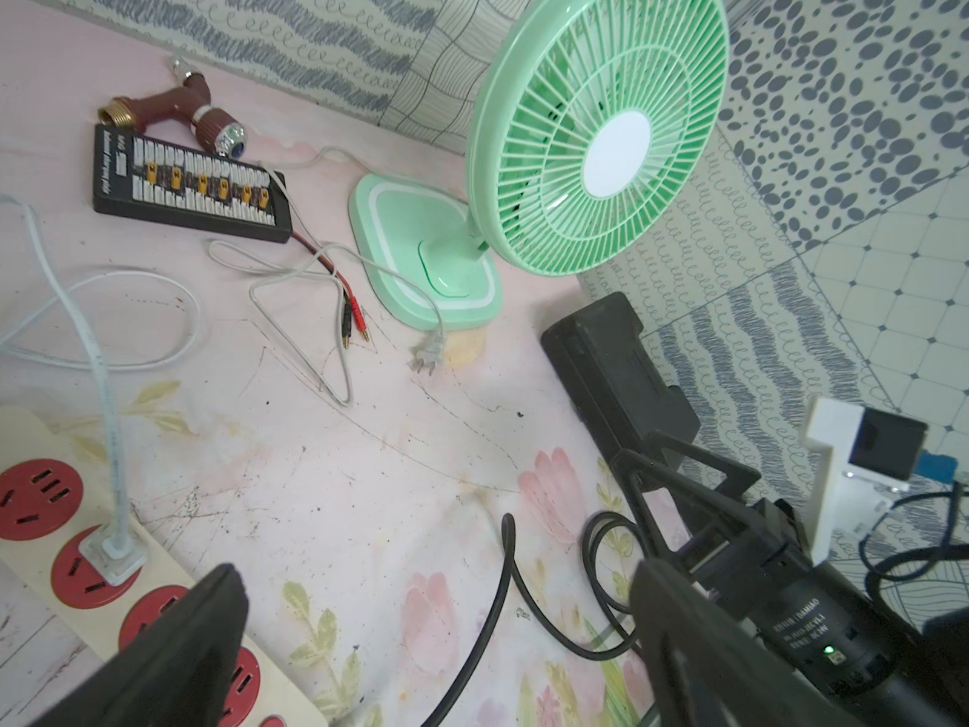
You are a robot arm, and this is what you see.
If the robot picked up the green fan, which horizontal direction would it need to carry it to reach the cream power strip? Left.
To put the green fan at the cream power strip, which way in the frame must it move? Answer with up or down. Down.
